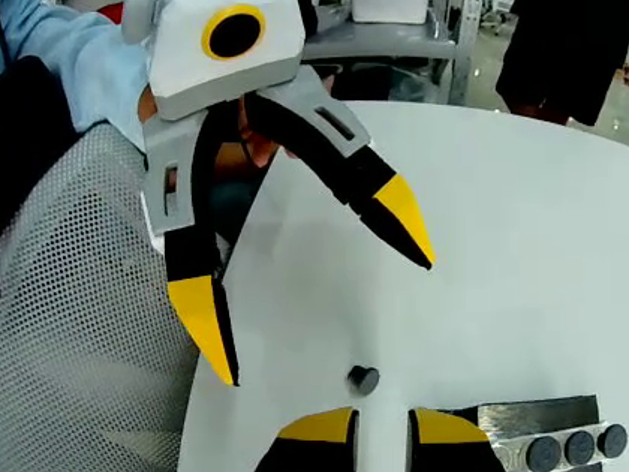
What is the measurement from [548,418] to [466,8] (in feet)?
2.861

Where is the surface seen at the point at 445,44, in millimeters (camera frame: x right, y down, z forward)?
(321, -528, 688)

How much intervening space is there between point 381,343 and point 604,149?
17.19 inches

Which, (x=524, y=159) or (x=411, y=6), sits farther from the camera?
(x=411, y=6)

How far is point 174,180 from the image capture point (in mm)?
137

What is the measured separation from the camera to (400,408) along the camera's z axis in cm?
17.1

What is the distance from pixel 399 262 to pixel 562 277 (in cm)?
14.4

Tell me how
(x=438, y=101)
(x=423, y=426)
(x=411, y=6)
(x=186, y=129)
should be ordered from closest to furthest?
(x=423, y=426) → (x=186, y=129) → (x=411, y=6) → (x=438, y=101)

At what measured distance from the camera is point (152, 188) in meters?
0.128

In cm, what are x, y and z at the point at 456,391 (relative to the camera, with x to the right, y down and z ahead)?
(8.7, 10.1, 17.0)

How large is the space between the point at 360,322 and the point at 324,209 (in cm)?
11.5

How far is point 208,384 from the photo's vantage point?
200 millimetres

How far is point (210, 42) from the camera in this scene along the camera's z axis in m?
0.106

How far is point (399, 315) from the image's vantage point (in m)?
0.212

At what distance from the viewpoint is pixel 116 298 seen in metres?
0.211

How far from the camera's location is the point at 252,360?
0.208m

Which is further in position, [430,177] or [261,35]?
[430,177]

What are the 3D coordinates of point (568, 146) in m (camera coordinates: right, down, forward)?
(0.332, -0.130, 0.312)

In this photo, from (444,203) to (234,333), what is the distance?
0.213 m

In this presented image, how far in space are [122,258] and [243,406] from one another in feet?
0.465

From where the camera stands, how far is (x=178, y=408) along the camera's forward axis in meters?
0.222

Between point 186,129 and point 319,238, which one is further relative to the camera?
point 319,238

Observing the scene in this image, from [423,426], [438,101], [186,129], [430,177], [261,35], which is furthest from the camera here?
[438,101]
